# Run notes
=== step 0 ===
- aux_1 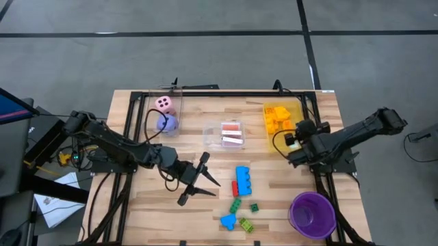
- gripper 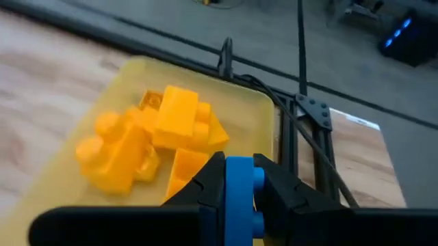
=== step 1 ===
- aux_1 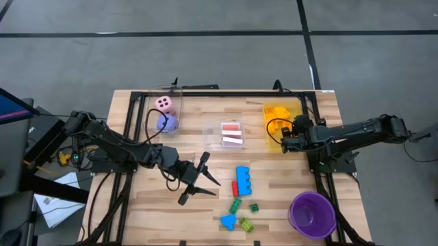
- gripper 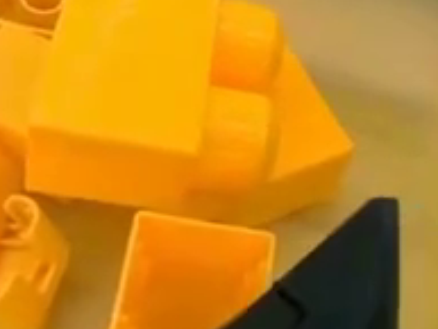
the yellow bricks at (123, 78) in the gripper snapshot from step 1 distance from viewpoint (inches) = 7
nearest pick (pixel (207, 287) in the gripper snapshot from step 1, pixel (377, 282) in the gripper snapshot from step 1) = pixel (377, 282) in the gripper snapshot from step 1
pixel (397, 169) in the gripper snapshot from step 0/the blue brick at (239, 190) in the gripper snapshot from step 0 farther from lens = pixel (397, 169) in the gripper snapshot from step 0
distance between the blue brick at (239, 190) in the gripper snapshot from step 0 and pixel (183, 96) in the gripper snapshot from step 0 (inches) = 7
